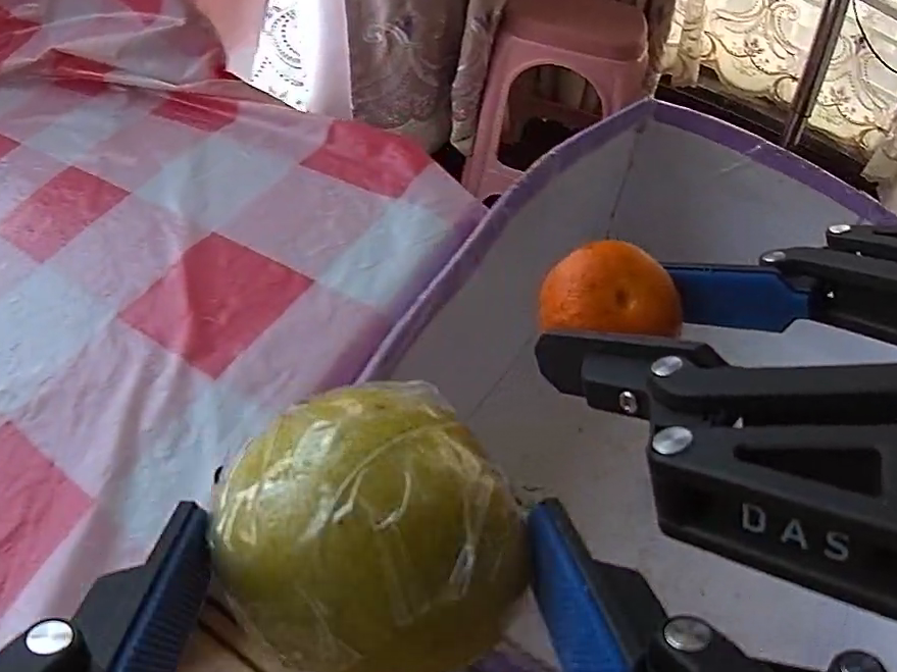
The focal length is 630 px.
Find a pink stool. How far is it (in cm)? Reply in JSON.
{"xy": [592, 38], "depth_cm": 94.7}
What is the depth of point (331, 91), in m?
1.15
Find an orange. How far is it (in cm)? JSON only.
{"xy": [604, 287], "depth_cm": 15.6}
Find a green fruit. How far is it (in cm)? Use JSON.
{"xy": [365, 534], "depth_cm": 9.5}
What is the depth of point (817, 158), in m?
1.38
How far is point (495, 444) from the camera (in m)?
0.31
